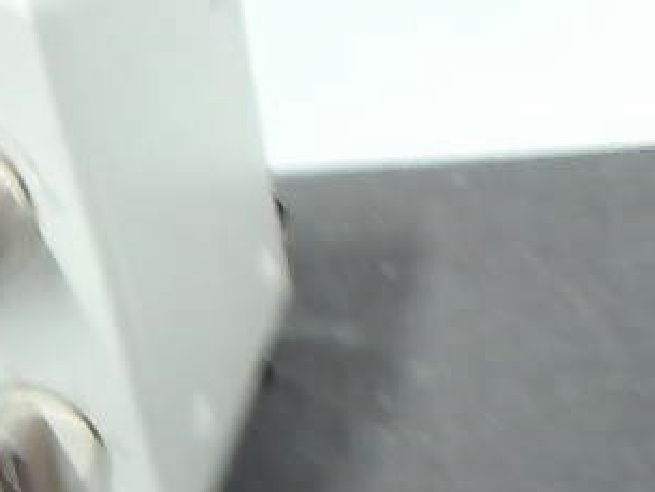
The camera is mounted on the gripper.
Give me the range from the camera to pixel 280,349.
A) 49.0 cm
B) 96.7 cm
A)

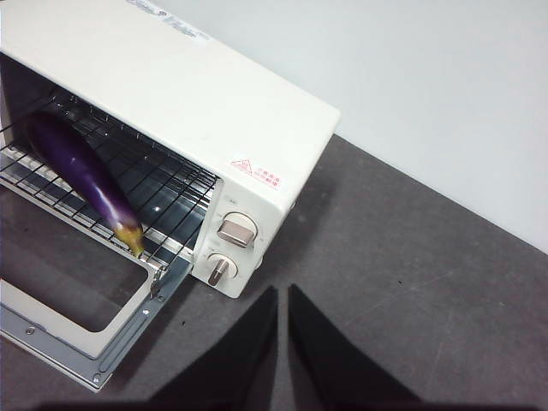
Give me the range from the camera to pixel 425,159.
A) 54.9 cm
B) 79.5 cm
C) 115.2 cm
B)

